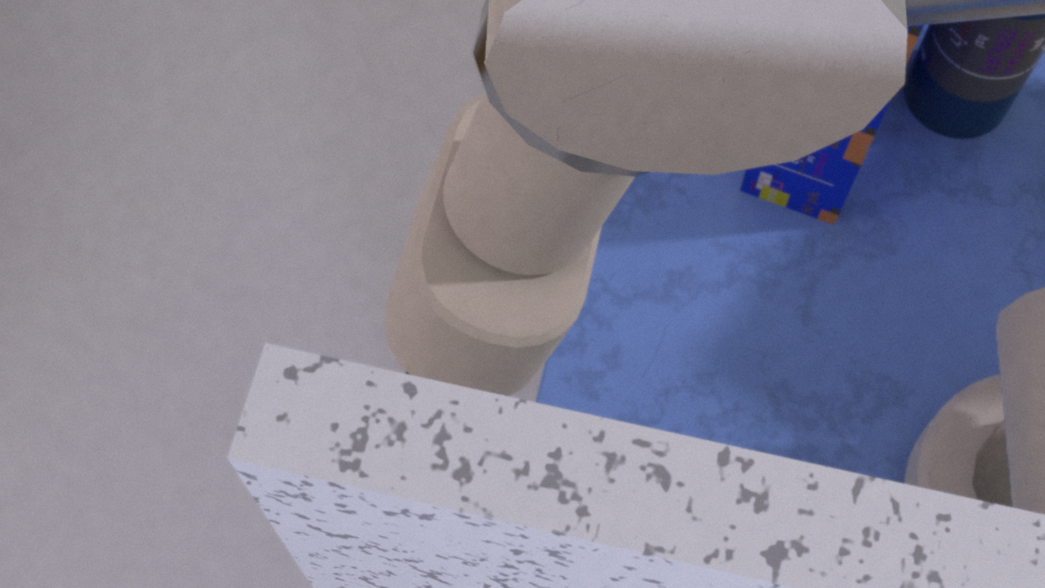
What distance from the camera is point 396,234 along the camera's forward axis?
1.766 meters

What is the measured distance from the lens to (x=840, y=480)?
0.218m

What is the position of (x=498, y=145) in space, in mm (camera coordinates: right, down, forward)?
(-7, -42, 396)

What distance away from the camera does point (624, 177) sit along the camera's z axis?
0.399m

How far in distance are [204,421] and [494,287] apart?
4.236 feet

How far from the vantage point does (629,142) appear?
336 millimetres

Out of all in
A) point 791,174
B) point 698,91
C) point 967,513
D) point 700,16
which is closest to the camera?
point 967,513

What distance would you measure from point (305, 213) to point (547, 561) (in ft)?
5.174

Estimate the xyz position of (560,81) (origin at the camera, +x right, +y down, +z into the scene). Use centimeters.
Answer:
(0.8, -4.8, 31.3)

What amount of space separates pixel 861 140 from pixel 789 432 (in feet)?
0.501

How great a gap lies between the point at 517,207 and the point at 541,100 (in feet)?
0.298

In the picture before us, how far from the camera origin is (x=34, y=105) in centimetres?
184.4

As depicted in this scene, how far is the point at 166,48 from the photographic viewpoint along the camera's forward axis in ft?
6.167

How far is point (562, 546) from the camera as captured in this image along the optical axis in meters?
0.222

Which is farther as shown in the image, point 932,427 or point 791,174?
point 791,174

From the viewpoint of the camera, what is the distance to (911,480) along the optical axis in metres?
0.690

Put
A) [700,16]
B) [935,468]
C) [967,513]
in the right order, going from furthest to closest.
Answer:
[935,468]
[700,16]
[967,513]

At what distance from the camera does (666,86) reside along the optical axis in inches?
12.32

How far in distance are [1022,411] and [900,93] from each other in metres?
0.275

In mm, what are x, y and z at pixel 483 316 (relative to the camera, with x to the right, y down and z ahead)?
(-12, 7, 433)

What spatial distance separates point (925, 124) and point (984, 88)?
0.177ft

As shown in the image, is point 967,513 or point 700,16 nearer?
point 967,513
